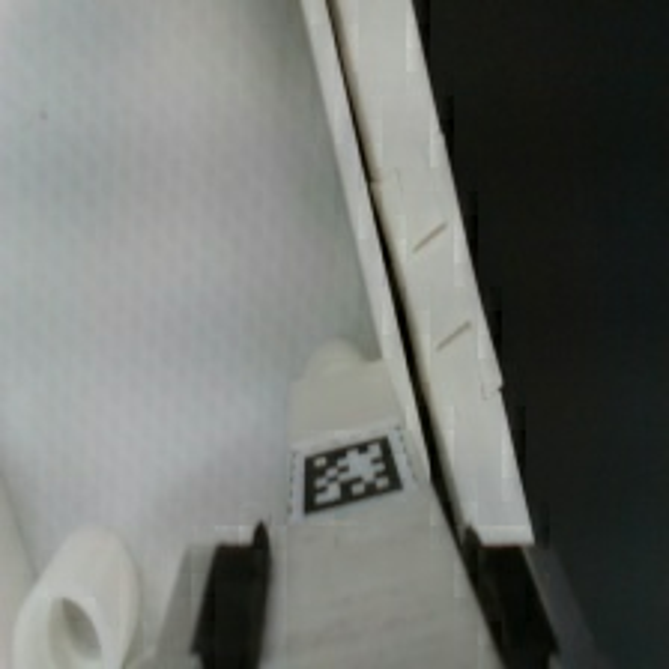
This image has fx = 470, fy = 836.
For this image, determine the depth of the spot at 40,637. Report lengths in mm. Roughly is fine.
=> 164 millimeters
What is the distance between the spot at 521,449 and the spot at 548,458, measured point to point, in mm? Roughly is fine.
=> 11 millimeters
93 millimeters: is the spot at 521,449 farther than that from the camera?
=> Yes
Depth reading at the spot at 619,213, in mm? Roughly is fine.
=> 175 millimeters
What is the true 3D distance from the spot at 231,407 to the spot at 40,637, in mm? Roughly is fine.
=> 78 millimeters
